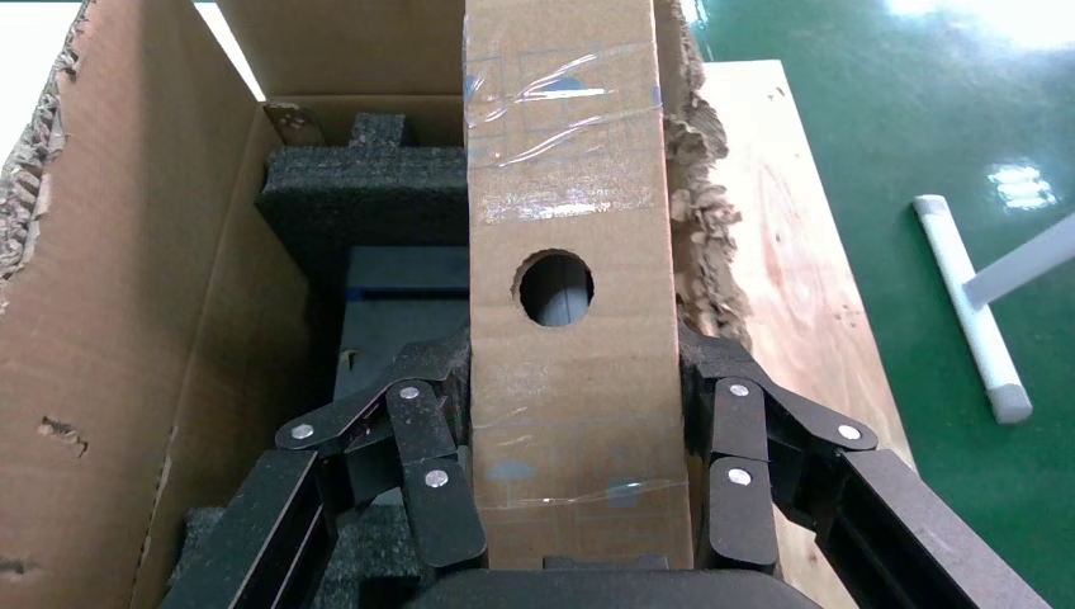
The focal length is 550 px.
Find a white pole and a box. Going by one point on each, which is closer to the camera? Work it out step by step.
White pole: at (1009, 399), depth ≈ 118.2 cm
Box: at (159, 336), depth ≈ 31.6 cm
Depths: 31.6 < 118.2
Closer to the camera: box
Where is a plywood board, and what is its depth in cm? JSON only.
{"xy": [815, 348], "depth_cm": 117.4}
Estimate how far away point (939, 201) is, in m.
1.38
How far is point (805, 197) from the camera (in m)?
1.32
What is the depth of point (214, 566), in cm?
7.5
